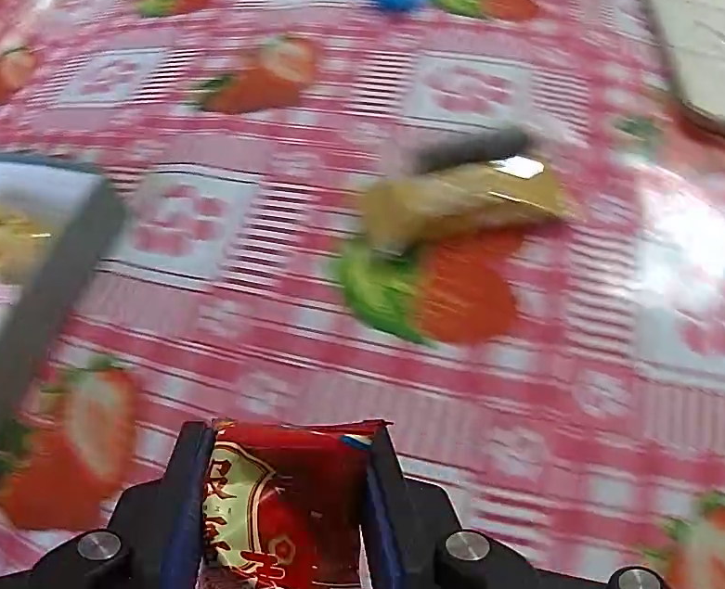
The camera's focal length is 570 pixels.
Q: the depth at point (18, 180)?
(a) 11 inches (b) 4 inches (c) 7 inches
A: a
Q: What depth would a depth sensor at the camera report for point (10, 191)?
(a) 11 inches (b) 5 inches (c) 3 inches
A: a
Q: what is distance of point (222, 252) to the camera
(a) 2 inches (b) 10 inches (c) 5 inches
A: b
Q: Which is the far one, point (497, 488) or point (627, 81)?
(a) point (497, 488) (b) point (627, 81)
A: b
